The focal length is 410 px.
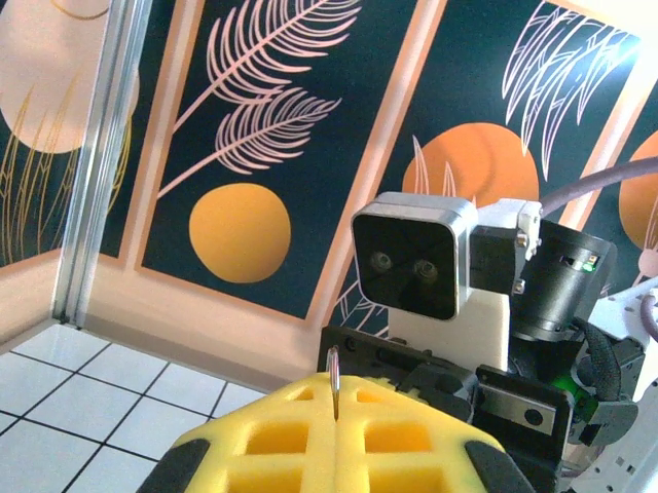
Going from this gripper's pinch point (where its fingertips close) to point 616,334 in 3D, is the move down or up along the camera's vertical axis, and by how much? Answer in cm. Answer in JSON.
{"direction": "down", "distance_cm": 2.4}

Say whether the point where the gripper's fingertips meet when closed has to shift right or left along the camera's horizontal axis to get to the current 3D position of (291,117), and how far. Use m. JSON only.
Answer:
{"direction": "left", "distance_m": 0.059}

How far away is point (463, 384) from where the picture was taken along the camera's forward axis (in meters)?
0.143

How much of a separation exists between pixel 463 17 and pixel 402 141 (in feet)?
0.660

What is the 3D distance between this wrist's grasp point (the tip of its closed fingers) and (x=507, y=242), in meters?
0.081

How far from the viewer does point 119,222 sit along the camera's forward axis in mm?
704

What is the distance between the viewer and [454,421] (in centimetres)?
7.0

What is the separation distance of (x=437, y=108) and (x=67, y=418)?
676mm

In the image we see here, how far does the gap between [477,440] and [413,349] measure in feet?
0.349

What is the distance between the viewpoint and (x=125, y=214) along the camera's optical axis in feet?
2.297

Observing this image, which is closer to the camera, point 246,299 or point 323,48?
point 323,48

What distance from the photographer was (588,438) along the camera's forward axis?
0.235 metres

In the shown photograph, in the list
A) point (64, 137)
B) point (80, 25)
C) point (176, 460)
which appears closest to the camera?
point (176, 460)

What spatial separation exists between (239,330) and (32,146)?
16.63 inches

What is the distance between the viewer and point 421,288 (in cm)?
15.6

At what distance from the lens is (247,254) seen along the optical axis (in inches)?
28.08

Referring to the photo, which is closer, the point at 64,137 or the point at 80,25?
the point at 80,25

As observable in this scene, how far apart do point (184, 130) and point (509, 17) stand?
537mm

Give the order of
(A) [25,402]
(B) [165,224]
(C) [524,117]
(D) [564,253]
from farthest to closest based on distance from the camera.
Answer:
(B) [165,224] → (C) [524,117] → (A) [25,402] → (D) [564,253]

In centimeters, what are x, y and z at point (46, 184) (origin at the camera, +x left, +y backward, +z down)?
(40.9, -58.8, -9.4)

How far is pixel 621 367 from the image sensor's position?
0.791 feet

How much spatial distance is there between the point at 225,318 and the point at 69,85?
43.5cm

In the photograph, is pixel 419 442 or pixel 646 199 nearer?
pixel 419 442

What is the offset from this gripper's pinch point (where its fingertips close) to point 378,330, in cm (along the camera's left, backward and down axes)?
(-9.3, -64.6, 11.4)

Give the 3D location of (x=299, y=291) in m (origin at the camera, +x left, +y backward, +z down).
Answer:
(0.049, -0.727, 0.076)

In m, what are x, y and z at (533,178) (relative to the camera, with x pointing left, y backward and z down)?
(-0.341, -0.669, -0.117)

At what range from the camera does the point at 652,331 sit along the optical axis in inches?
10.87
